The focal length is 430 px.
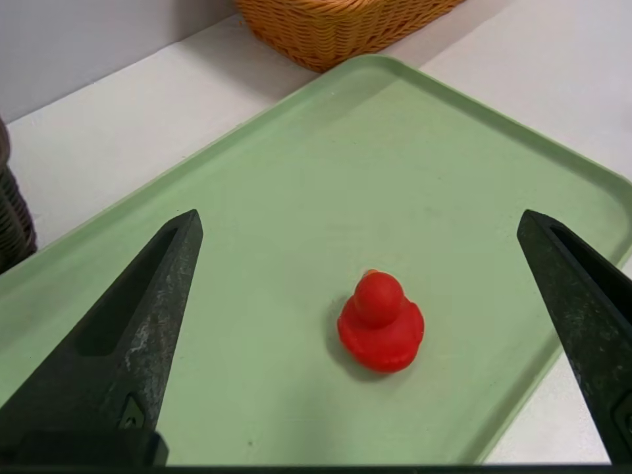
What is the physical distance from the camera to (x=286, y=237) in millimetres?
284

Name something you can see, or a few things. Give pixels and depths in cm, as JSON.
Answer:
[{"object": "red duck", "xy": [380, 322], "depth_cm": 21.7}]

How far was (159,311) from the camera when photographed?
0.09m

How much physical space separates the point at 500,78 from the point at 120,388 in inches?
15.61

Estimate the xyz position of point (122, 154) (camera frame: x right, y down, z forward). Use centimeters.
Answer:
(-15.5, -6.6, 34.2)

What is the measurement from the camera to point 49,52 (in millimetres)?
357

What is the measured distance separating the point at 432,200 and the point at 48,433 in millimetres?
270

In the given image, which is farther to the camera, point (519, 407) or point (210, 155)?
point (210, 155)

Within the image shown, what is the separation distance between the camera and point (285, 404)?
0.739 feet

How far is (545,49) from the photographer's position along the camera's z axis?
1.295ft

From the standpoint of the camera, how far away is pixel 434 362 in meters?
0.23

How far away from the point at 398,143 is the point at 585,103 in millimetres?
171

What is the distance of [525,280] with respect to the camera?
0.26m

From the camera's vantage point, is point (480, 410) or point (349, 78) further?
point (349, 78)

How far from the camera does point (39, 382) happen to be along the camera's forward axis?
0.07 meters

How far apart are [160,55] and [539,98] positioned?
14.08 inches

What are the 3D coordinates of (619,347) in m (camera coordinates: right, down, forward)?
(0.056, 0.021, 0.077)

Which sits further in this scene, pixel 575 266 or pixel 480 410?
pixel 480 410
